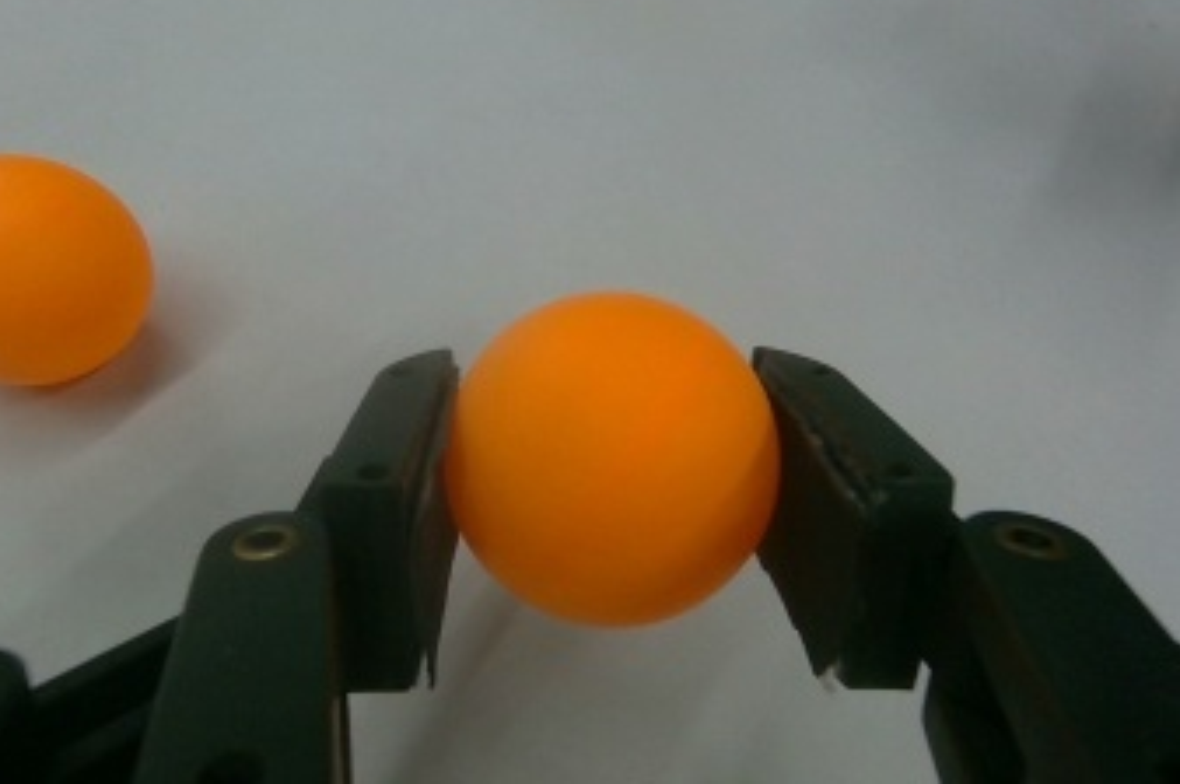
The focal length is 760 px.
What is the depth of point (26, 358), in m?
0.125
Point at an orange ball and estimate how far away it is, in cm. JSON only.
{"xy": [15, 260], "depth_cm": 11.9}
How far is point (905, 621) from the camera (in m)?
0.064
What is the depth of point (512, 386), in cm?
7.4
